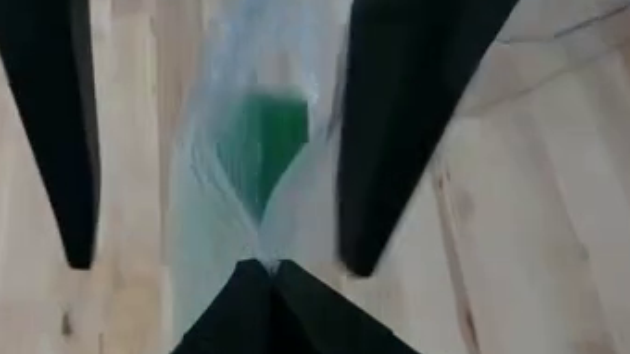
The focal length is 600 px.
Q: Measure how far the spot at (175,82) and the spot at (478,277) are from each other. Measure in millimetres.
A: They're about 291 millimetres apart.
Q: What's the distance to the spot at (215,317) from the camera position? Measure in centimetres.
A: Close to 7.8 centimetres.
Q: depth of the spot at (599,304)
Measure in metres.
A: 0.451 metres, roughly.
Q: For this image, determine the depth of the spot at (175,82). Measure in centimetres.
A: The camera is 51.5 centimetres from the spot at (175,82).
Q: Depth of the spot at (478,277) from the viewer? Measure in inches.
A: Close to 17.9 inches.
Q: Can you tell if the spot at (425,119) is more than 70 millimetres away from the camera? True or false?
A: true
